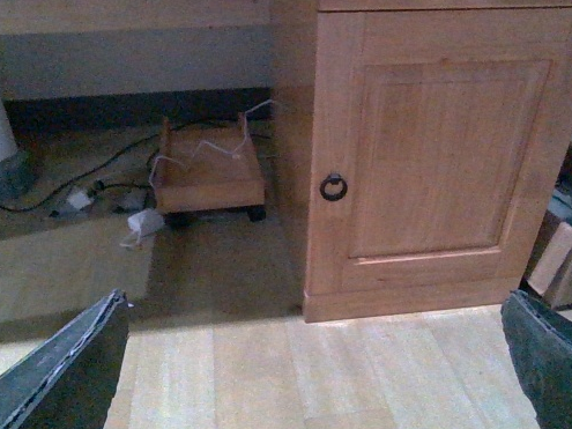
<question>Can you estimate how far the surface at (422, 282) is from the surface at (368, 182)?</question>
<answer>9.2 in</answer>
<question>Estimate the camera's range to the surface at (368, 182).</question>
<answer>27.8 in</answer>
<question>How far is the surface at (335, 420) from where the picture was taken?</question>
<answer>27.1 in</answer>
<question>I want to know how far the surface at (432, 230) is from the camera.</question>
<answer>30.2 in</answer>
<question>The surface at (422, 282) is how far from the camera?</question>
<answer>32.2 in</answer>
